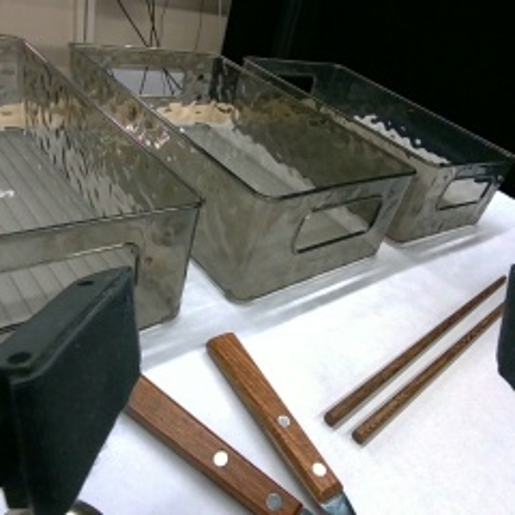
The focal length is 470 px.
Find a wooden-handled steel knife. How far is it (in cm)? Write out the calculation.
Location: (151, 408)
Edge pixels: (203, 472), (226, 444)
Apparent size = √((226 - 203)² + (472 - 444)²) = 36 px
True size ≈ 1.4 cm
Distance = focal length · true size / apparent size = 470 · 1.4 / 36 = 18.3 cm
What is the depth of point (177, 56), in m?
0.452
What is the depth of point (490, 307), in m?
0.364
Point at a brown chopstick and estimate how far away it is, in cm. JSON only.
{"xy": [348, 404], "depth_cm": 24.0}
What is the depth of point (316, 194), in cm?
26.7
